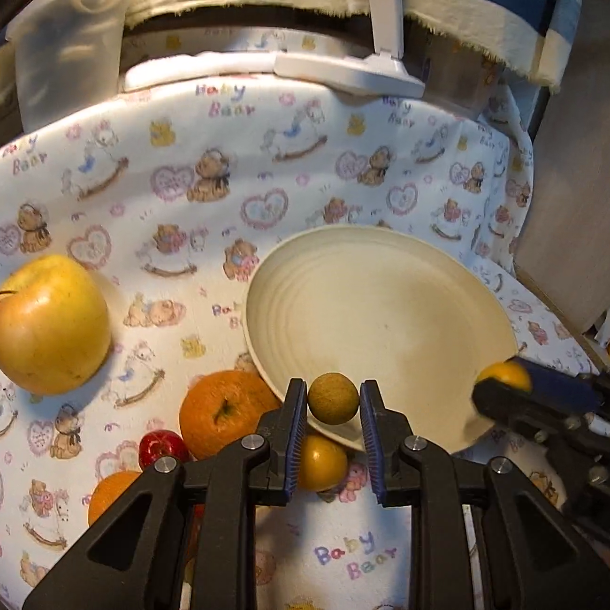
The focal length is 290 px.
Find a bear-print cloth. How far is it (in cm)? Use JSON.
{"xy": [173, 223], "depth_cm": 16.6}
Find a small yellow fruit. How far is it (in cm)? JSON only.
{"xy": [332, 394], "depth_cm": 12.1}
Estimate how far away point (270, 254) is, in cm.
19.8
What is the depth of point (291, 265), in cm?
21.2
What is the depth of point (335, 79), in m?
0.140
